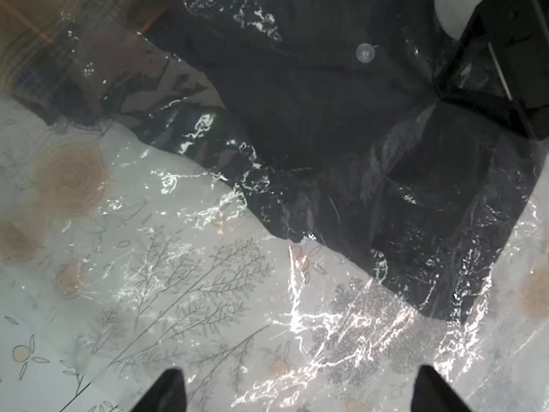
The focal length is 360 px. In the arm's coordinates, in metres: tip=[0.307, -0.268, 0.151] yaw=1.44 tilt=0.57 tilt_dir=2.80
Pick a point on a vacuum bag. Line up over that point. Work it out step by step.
Vacuum bag: pixel (358, 334)
Spot straight below the gripper: (266, 286)
Error right in the picture ≈ 0.058 m
Error up in the picture ≈ -0.030 m
Picture right, in the arm's axes = (cos(yaw), sin(yaw)) = (cos(1.44), sin(1.44)) = (0.130, 0.991)
Picture up, in the arm's axes = (-sin(yaw), cos(yaw)) = (-0.991, 0.130)
Move = error right × picture right + error up × picture up = 0.058 × (0.130, 0.991) + (-0.030) × (-0.991, 0.130) = (0.037, 0.054) m
New position = tip + move = (0.307, -0.268) + (0.037, 0.054) = (0.344, -0.214) m
Distance to move = √(0.037² + 0.054²) = 0.065 m
Lined up before the move (within 0.02 m)? 0.065 ≥ 0.02, so no
